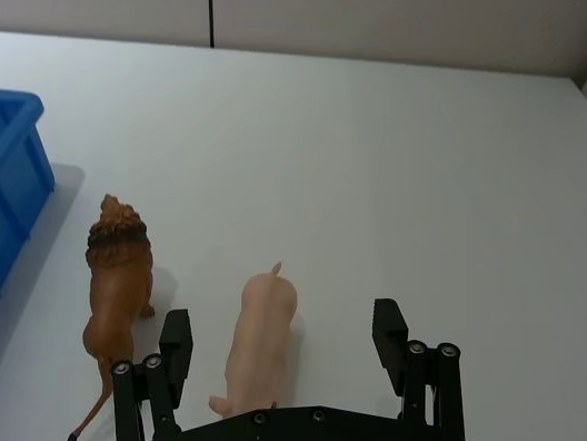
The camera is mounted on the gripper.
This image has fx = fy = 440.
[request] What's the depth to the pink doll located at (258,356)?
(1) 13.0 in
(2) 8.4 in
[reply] (2)
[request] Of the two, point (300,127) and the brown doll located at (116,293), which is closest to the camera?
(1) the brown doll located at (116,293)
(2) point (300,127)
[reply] (1)
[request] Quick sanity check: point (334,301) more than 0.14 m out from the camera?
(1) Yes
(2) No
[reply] (1)
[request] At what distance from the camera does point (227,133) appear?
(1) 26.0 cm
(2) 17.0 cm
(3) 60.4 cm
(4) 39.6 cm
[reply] (4)
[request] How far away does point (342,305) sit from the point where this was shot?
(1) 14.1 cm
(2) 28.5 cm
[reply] (2)
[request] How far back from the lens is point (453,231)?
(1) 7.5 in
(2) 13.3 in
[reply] (2)
